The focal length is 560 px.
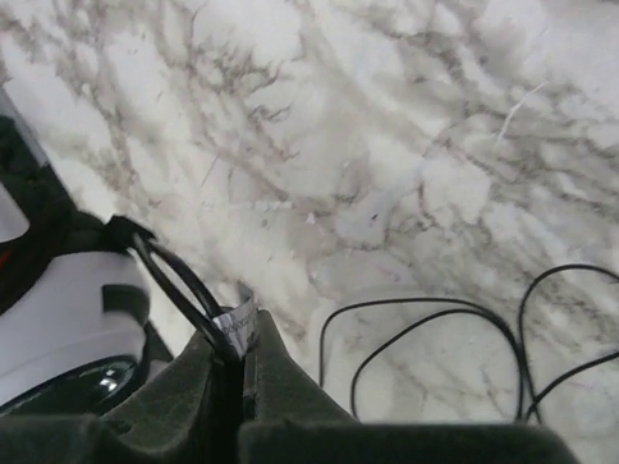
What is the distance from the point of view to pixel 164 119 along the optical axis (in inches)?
17.58

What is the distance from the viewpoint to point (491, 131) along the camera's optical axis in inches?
12.29

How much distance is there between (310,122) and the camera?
373 mm

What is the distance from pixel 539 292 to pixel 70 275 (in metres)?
0.241

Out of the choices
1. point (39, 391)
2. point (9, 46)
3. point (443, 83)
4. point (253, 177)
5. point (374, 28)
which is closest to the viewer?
point (39, 391)

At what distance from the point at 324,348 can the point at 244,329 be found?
260mm

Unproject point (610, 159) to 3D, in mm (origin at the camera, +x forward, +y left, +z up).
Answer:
(283, -147, 35)

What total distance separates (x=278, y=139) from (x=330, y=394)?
178mm

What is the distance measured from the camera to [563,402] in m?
0.298

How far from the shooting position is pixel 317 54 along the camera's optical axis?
368 millimetres

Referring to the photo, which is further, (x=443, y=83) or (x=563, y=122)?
(x=443, y=83)

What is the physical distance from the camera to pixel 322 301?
37.4 cm

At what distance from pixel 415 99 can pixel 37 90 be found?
39.8 cm

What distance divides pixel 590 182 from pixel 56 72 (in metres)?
0.469

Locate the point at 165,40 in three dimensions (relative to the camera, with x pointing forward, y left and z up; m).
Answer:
(0.441, 0.116, 0.154)

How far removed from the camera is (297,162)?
0.380 meters

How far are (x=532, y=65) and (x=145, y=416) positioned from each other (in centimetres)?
28.7

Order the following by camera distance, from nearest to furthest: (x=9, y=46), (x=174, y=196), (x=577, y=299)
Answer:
(x=577, y=299)
(x=174, y=196)
(x=9, y=46)

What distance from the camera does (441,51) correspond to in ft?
1.064

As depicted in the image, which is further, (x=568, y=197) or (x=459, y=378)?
(x=459, y=378)

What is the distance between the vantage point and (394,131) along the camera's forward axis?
342mm

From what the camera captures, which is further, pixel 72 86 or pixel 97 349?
pixel 72 86

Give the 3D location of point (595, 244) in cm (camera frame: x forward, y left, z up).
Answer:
(28.8, -14.2, -0.7)
